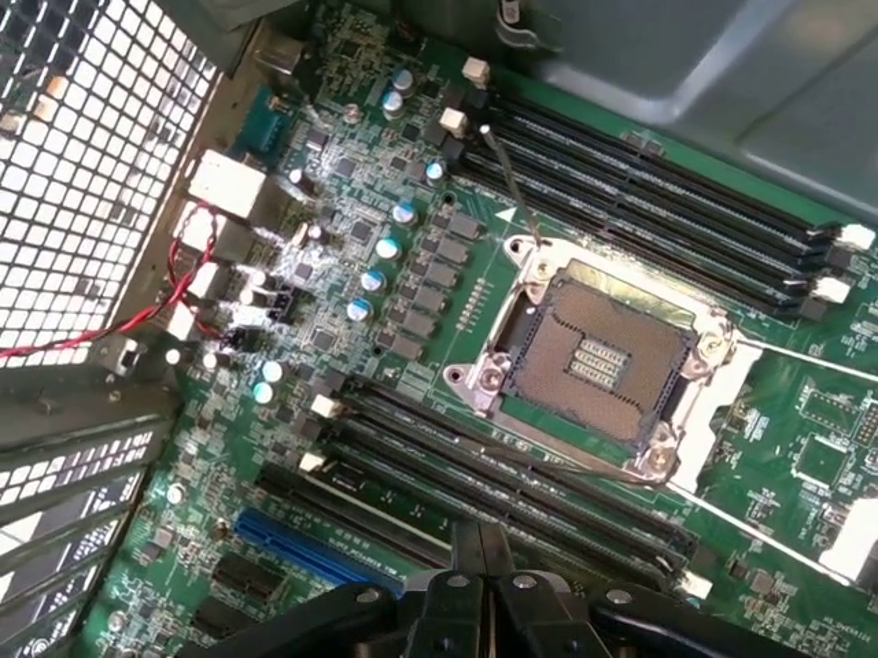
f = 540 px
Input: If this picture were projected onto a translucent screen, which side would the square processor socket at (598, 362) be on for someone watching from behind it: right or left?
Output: left
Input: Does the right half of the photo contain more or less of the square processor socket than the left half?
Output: more
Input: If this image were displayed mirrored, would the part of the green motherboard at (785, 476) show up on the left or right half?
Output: left
